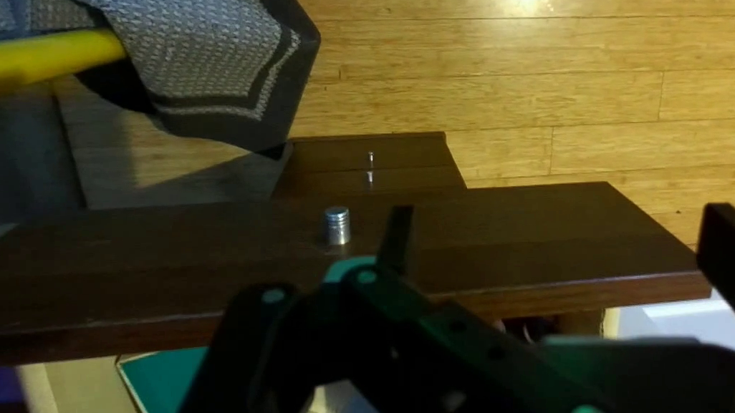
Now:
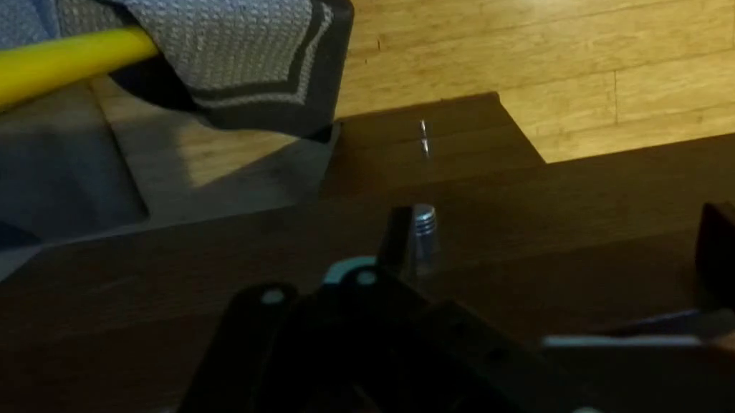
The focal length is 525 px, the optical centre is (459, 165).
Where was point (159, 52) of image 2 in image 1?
[127, 56]
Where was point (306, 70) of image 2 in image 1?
[267, 89]
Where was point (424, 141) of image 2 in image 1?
[369, 172]
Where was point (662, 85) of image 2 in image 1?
[593, 145]
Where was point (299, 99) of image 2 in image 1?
[257, 115]
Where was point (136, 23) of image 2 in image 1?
[109, 28]
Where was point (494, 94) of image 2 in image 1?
[441, 133]
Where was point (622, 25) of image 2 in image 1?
[563, 87]
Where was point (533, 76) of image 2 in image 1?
[479, 122]
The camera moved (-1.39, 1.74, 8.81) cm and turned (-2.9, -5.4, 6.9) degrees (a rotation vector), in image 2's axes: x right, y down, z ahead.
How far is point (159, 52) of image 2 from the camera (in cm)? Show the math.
Same point in image 1: (127, 56)
Lens distortion: small
Corrected for the turn = (127, 56) rotated by (2.9, 5.4, -6.9) degrees = (178, 71)
Parallax in x = 178 - 159 = 19 px
Pixels from centre = 178 - 459 = -281 px
Depth = (focal length * move right - pixels from centre * move ahead) / parallax = (525 * (-1.39) - (-281) * 8.81) / 19 = (-729.75 - (-2475.61)) / 19 = 1745.86 / 19 = 91.9 cm
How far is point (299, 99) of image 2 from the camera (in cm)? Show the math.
Same point in image 1: (257, 115)
Lens distortion: small
Corrected for the turn = (257, 115) rotated by (2.9, 5.4, -6.9) degrees = (305, 111)
Parallax in y = 111 - 99 = 12 px
Pixels from centre = 111 - 165 = -54 px
Depth = (focal length * move down - pixels from centre * move ahead) / parallax = (525 * 1.74 - (-54) * 8.81) / 12 = (913.5 - (-475.74)) / 12 = 1389.24 / 12 = 115.8 cm
